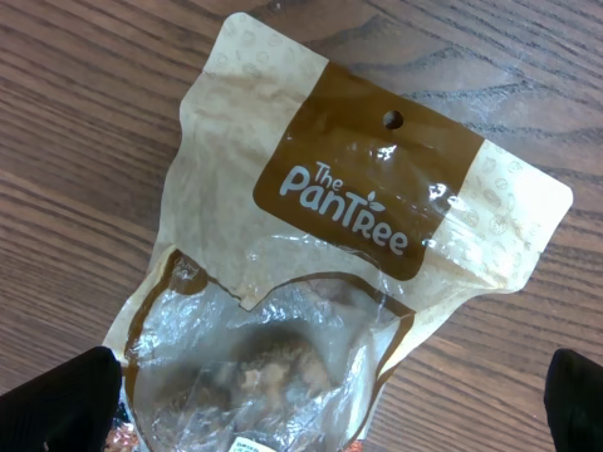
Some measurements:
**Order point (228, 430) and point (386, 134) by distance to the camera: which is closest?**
point (386, 134)

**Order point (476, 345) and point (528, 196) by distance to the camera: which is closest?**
point (528, 196)

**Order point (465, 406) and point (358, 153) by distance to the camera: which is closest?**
point (358, 153)

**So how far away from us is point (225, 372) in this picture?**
approximately 184 millimetres

